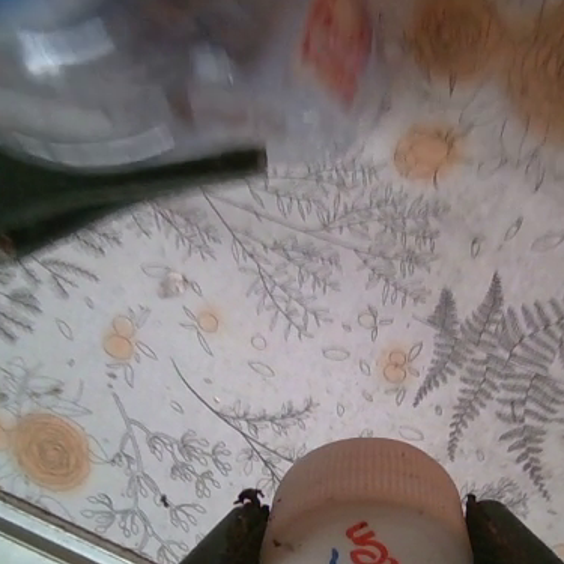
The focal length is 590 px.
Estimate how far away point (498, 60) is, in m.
0.197
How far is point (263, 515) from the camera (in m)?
0.091
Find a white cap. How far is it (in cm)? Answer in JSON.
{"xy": [364, 558], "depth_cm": 8.6}
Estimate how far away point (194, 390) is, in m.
0.247
